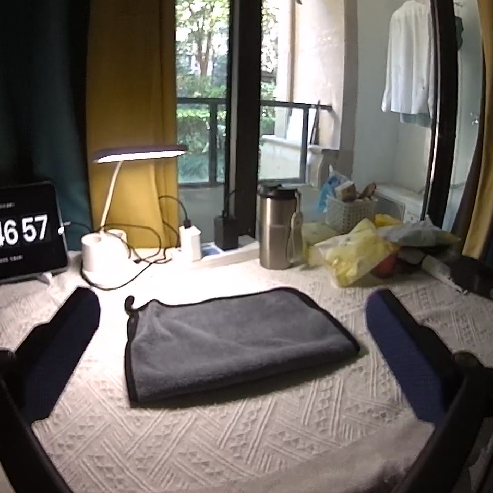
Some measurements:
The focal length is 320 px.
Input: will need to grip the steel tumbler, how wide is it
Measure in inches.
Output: 3.2
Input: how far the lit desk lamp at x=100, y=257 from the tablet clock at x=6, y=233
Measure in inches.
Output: 7.8
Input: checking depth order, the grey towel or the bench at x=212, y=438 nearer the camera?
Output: bench
